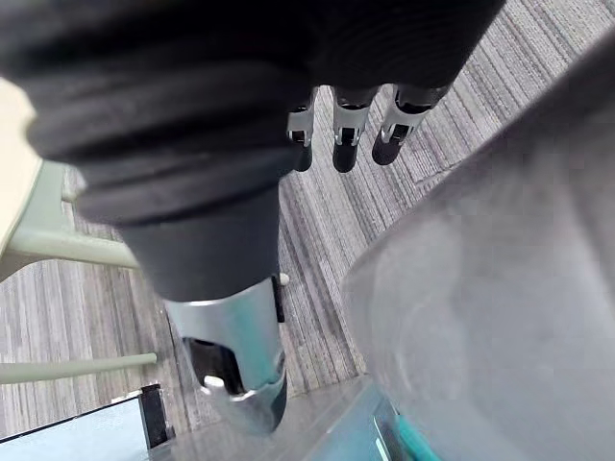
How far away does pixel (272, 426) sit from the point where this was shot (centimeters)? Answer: Close to 8.6 cm.
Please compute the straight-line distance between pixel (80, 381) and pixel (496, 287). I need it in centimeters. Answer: They're about 102.9 cm apart.
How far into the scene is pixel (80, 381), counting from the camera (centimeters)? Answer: The depth is 78.9 cm.
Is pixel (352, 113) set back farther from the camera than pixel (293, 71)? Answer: Yes
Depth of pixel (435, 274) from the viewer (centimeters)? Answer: 10.2 cm.
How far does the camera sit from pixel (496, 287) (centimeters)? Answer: Depth: 8.5 cm.
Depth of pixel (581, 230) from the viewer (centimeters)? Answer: 6.9 cm or so.
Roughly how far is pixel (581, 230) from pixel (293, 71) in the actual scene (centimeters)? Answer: The distance is about 7.6 cm.
